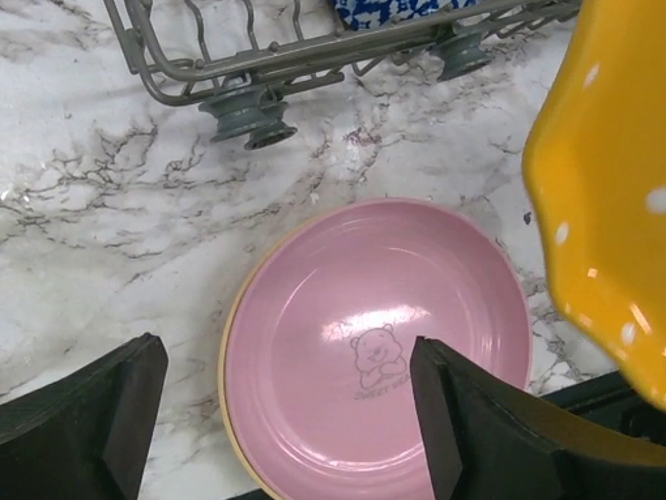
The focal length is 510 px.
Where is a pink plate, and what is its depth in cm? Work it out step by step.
Location: (381, 273)
Edge pixels: (268, 489), (470, 224)
Size in the image = √((470 − 268)² + (489 − 224)²) = 333 px
True size ≈ 19.8 cm
Depth = focal length × true size ÷ size in the image = 510 × 19.8 ÷ 333 = 30.3 cm
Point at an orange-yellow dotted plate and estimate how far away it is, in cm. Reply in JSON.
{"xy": [623, 162], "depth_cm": 14.0}
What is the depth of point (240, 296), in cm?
27.7
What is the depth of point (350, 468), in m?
0.33
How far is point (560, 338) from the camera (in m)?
0.40
